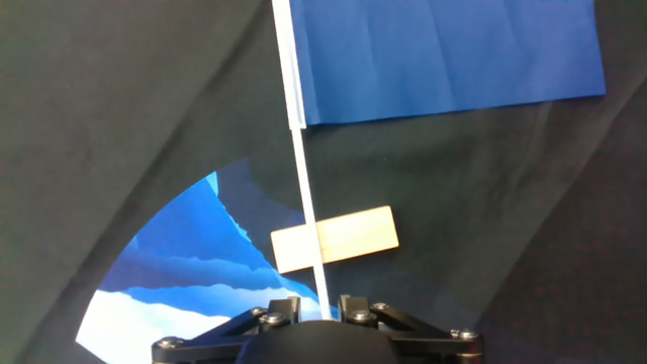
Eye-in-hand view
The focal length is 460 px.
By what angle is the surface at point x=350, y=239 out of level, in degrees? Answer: 1°
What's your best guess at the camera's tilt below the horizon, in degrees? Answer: 88°
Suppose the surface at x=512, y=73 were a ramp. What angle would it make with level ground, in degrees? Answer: 1°
